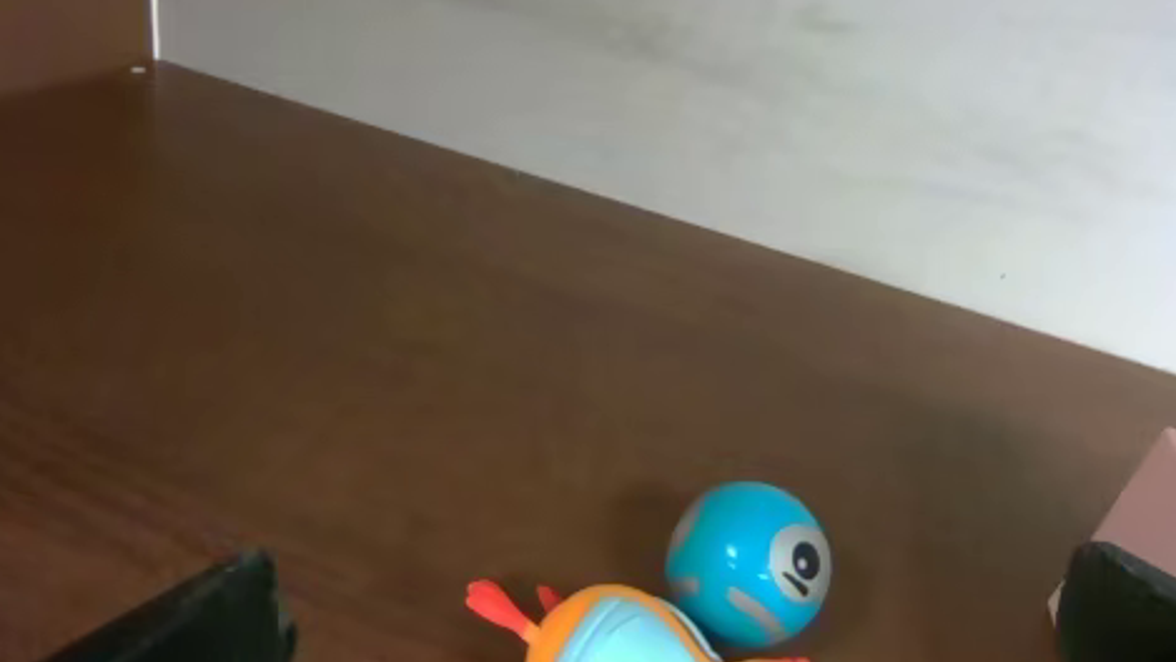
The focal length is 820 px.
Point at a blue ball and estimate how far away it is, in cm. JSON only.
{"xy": [748, 550], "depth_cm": 27.2}
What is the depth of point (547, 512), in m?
0.34
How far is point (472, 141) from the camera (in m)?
0.65
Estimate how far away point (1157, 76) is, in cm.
52.8
